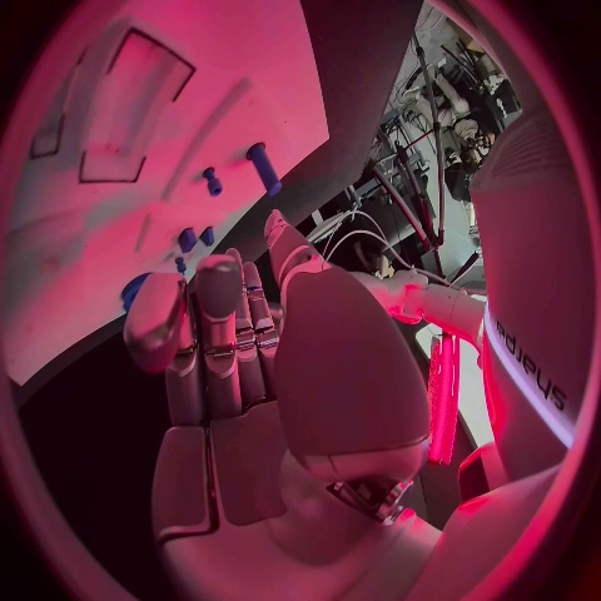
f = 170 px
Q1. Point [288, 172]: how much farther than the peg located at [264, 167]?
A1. 10.5 centimeters

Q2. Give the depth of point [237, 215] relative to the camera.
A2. 25.5 centimeters

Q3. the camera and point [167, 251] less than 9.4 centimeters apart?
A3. No

